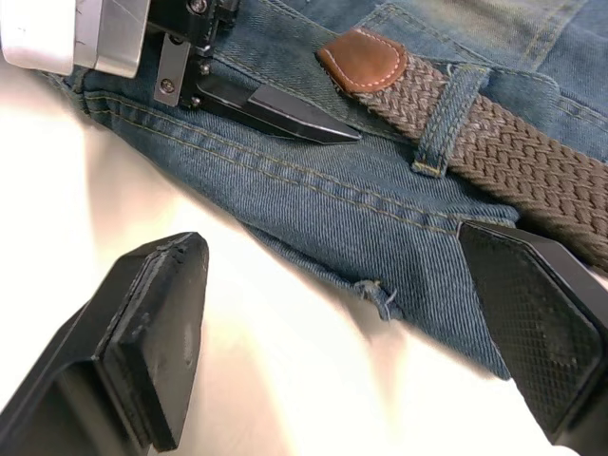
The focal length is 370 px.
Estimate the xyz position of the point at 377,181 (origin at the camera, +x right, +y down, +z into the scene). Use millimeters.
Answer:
(29, -15, 143)

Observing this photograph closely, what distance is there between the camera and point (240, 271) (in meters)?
0.135

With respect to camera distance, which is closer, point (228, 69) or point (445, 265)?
point (445, 265)

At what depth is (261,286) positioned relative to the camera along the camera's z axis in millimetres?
133

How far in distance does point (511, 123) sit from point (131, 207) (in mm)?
157

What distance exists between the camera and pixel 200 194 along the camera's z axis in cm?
15.2

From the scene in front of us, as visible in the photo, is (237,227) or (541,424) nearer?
(541,424)

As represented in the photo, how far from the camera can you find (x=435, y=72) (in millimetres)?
162

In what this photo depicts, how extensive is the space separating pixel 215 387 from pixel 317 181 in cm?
8.0

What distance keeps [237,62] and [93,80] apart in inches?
2.50

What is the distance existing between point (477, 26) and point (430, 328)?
167 millimetres

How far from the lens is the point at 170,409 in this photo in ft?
0.218

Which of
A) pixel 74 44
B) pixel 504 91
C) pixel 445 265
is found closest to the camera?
pixel 74 44

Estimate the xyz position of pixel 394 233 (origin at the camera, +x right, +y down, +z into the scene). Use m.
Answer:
(0.033, 0.005, 0.131)

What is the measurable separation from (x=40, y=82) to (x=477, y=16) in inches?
9.05

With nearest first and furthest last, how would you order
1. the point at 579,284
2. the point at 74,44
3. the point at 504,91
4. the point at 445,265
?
the point at 579,284 < the point at 74,44 < the point at 445,265 < the point at 504,91

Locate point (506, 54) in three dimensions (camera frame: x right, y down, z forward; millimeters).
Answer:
(104, -84, 187)

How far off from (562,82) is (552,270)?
15.5 cm

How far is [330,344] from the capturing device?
0.123 metres

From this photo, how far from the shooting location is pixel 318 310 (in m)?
0.129

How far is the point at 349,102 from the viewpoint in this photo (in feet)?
0.536

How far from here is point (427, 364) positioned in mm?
121
